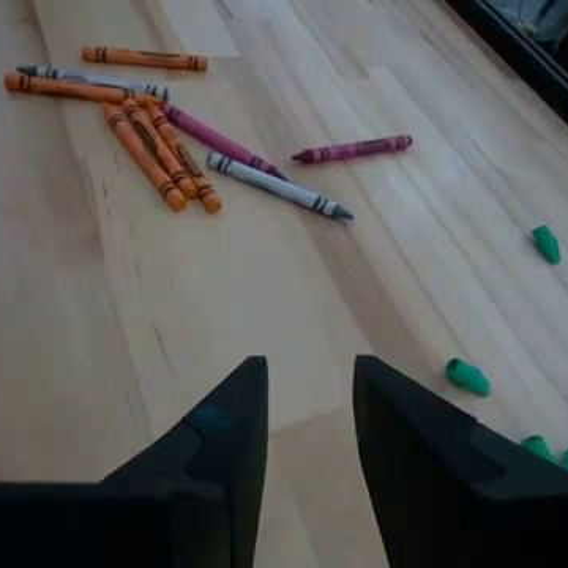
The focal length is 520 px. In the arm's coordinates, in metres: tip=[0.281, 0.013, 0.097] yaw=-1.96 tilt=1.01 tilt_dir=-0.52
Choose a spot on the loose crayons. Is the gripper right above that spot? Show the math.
Loose crayons: at (164, 153)
Going straight down, the gripper lands at: (230, 504)
Offset right in the image ≈ -0.045 m
Offset up in the image ≈ 0.184 m
Image right, in the arm's axes = (cos(yaw), sin(yaw)) = (cos(-1.96), sin(-1.96)) = (-0.379, -0.925)
Image up, in the arm's axes = (-sin(yaw), cos(yaw)) = (0.925, -0.379)
Move = offset right × image right + offset up × image up = -0.045 × (-0.379, -0.925) + 0.184 × (0.925, -0.379) = (0.187, -0.028) m
Goal = tip + move = (0.281, 0.013) + (0.187, -0.028) = (0.468, -0.015) m
Distance to move = √(0.187² + (-0.028)²) = 0.189 m
Lined up (within 0.02 m)? 0.189 ≥ 0.02, so no
